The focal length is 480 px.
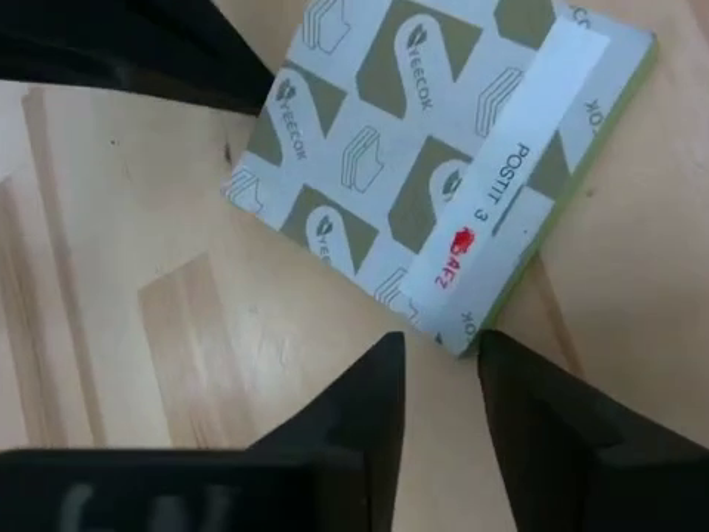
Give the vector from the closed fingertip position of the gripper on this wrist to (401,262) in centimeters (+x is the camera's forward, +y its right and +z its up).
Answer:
(0.2, -0.9, 2.0)

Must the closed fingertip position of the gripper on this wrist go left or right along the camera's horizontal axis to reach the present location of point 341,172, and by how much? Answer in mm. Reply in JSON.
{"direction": "left", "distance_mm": 23}

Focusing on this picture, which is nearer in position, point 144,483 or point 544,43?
point 144,483

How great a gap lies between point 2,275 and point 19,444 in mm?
71

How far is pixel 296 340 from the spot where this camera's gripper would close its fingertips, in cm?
4.5

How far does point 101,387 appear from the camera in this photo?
18.1cm

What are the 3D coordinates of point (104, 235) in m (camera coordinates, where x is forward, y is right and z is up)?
(0.180, -0.090, 0.011)

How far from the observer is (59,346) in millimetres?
195

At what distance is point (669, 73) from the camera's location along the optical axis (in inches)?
3.45

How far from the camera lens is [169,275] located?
162 mm

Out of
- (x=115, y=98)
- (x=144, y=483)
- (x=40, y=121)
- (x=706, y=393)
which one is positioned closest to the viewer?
(x=144, y=483)

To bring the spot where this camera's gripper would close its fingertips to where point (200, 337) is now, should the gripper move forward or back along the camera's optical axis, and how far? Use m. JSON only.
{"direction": "forward", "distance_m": 0.047}

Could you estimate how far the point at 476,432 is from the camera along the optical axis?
108 millimetres

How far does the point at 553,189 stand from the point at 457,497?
0.240 feet

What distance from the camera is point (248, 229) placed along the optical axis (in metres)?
0.144

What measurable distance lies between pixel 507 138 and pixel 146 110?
0.417 ft

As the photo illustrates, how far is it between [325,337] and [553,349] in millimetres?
59

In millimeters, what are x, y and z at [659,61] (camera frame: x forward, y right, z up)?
(89, 60, 40)

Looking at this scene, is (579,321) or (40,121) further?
(40,121)

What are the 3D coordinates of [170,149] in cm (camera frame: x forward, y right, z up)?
(16.2, -6.0, 3.8)

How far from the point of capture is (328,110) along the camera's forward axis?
11.8 centimetres

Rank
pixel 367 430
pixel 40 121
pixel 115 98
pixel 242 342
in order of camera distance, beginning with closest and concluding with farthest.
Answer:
pixel 367 430 < pixel 242 342 < pixel 115 98 < pixel 40 121

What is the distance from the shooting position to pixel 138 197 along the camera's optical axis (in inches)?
6.72

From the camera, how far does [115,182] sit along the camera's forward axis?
177 millimetres

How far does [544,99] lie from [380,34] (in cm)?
4.2

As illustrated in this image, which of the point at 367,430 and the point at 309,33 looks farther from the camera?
the point at 309,33

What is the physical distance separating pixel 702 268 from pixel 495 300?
0.039 m
